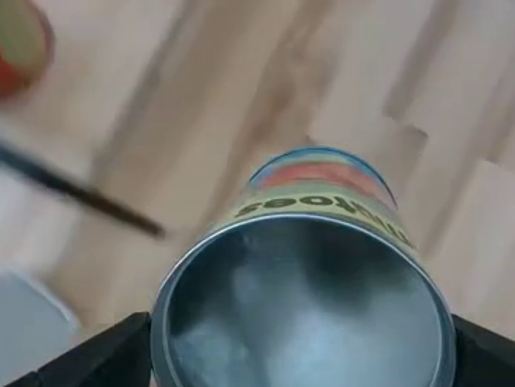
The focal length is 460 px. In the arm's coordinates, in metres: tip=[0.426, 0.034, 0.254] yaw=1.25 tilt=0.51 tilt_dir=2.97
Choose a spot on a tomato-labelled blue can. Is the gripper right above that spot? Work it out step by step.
Tomato-labelled blue can: pixel (302, 348)
Spot straight below the gripper: (295, 333)
Error right in the image ≈ 0.001 m
Error up in the image ≈ -0.004 m
Image right, in the arm's axes = (cos(yaw), sin(yaw)) = (cos(1.25), sin(1.25)) = (0.315, 0.949)
Image up, in the arm's axes = (-sin(yaw), cos(yaw)) = (-0.949, 0.315)
Move = error right × image right + error up × image up = 0.001 × (0.315, 0.949) + (-0.004) × (-0.949, 0.315) = (0.004, 0.000) m
Target = tip + move = (0.426, 0.034) + (0.004, 0.000) = (0.430, 0.034) m
Length of the move = √(0.004² + 0.000²) = 0.004 m
Lined up (within 0.02 m)? 0.004 < 0.02, so yes
